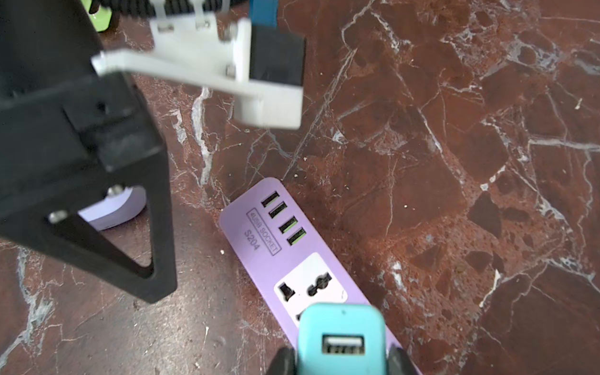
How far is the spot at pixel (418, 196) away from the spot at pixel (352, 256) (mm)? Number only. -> 67
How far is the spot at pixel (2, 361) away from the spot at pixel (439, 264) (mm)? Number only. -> 305
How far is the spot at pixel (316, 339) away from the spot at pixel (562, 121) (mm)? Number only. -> 270
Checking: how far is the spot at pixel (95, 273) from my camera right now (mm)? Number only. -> 159
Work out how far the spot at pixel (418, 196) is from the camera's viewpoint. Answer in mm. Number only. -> 236
